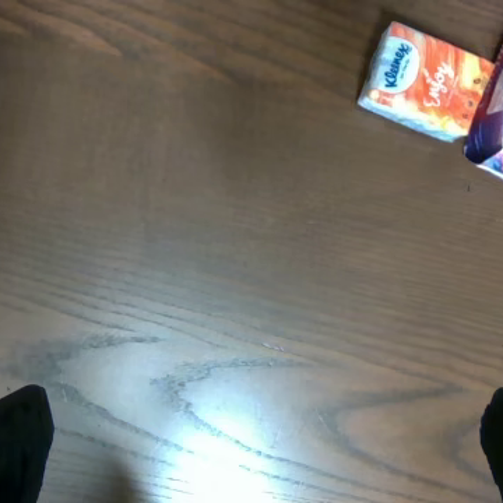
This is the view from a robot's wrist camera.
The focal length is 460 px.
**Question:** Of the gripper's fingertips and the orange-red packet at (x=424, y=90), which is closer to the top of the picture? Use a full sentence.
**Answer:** The orange-red packet at (x=424, y=90) is nearer the top of the picture than the gripper's fingertips.

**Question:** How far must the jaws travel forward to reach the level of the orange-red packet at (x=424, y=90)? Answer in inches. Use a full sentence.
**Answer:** Along where the gripper points, the separation between its tips and the orange-red packet at (x=424, y=90) is 9.3 inches.

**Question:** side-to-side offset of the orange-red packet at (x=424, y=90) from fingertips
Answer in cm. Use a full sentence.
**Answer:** The left-right offset of the orange-red packet at (x=424, y=90) with respect to the end effector is 10.2 centimeters right.

